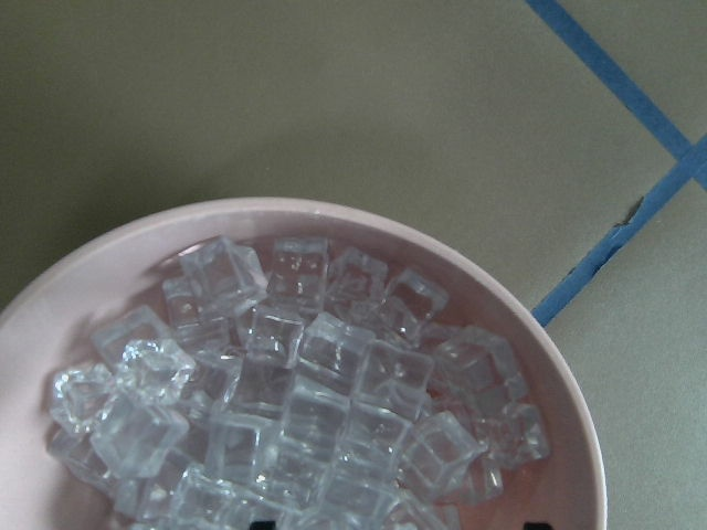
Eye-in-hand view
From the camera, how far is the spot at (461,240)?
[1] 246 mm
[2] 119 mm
1
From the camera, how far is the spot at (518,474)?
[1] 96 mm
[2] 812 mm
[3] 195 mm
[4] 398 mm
3
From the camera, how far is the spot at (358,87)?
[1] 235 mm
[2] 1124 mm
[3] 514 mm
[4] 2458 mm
1
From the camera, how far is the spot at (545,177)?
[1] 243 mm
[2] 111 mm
1
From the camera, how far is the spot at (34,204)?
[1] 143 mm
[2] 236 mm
2
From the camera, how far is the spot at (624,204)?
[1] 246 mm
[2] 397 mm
1
